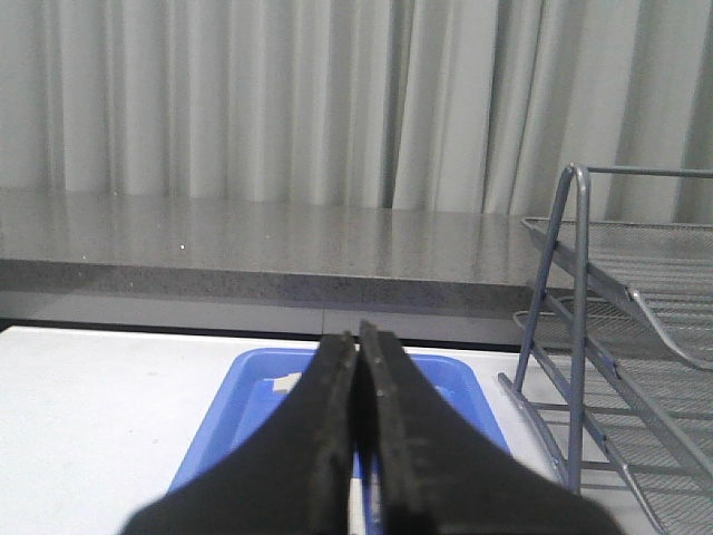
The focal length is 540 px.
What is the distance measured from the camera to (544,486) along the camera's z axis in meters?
0.06

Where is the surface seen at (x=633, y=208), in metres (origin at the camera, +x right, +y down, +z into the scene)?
(0.675, -0.083, 1.347)

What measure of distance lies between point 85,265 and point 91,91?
729 mm

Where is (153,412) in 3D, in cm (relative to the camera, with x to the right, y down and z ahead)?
(-20.6, 17.2, 55.6)

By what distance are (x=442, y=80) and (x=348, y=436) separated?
4.108ft

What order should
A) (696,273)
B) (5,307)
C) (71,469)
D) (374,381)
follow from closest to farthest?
1. (374,381)
2. (71,469)
3. (696,273)
4. (5,307)

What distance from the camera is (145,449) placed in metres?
0.49

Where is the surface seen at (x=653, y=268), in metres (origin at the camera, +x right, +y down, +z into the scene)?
(0.328, 0.028, 0.611)

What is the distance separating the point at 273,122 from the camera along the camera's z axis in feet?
4.25

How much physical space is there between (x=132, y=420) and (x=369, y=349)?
0.51m

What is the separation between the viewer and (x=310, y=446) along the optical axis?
73 mm

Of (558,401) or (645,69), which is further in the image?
(645,69)

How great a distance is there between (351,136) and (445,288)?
0.68m

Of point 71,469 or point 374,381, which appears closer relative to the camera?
point 374,381

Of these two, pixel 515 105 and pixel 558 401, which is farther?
pixel 515 105

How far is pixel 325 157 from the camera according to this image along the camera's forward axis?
1.29m

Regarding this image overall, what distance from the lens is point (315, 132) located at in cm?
128.3

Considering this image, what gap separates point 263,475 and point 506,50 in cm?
131.1

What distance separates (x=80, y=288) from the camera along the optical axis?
2.413 feet

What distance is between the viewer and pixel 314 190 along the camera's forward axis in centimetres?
131.3

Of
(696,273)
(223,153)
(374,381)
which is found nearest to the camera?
(374,381)

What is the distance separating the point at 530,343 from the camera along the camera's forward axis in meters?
0.58

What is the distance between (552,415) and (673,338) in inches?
9.95
